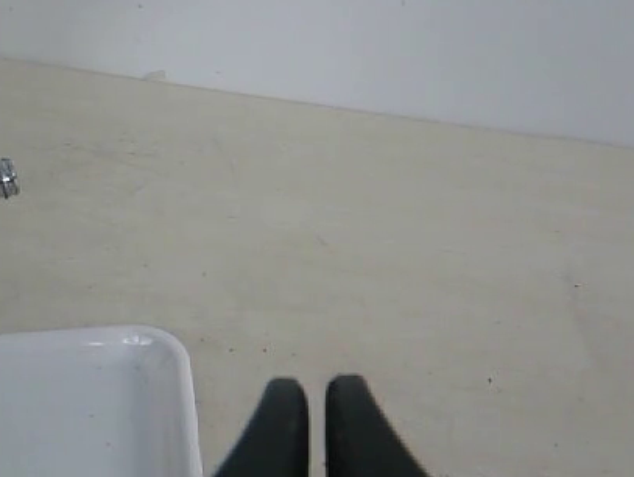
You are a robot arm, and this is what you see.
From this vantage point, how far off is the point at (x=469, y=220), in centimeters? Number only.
54.2
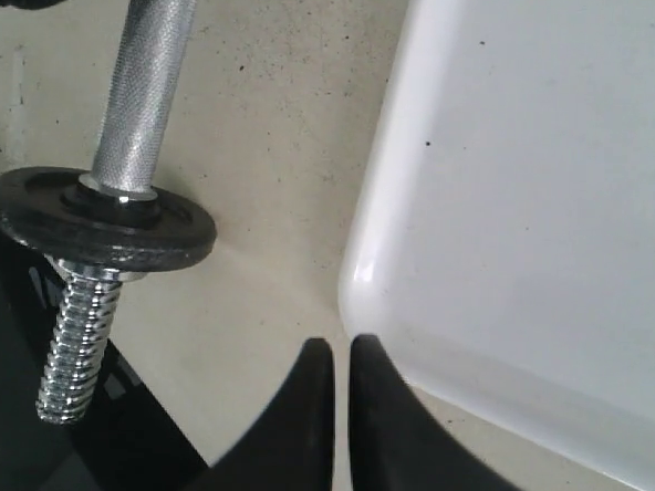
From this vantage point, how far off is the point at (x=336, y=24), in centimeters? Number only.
24.2
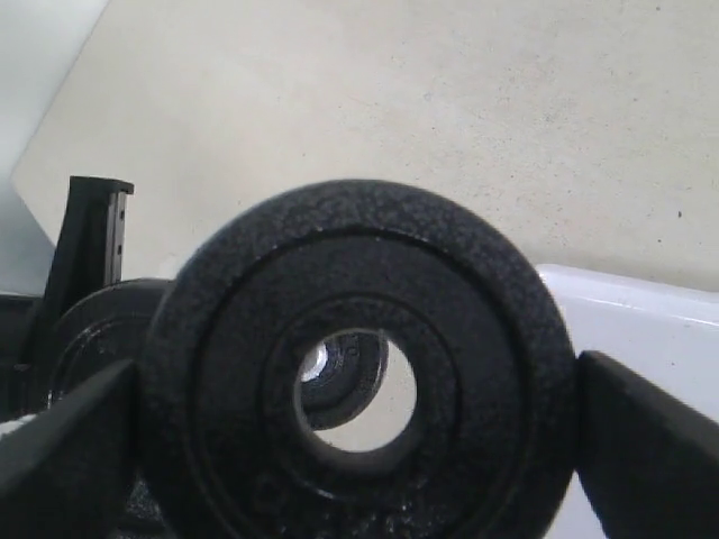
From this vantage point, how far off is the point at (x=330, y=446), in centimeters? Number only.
8.1
